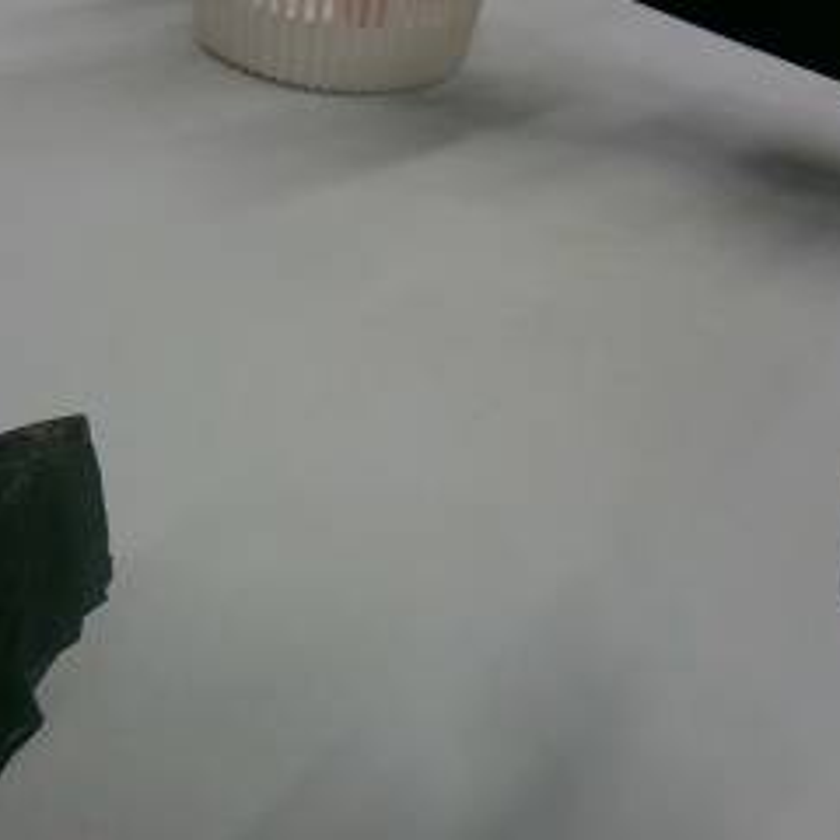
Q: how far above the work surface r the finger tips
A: ~6 cm
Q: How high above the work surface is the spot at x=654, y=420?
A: ~0 cm
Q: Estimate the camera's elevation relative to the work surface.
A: ~14 cm
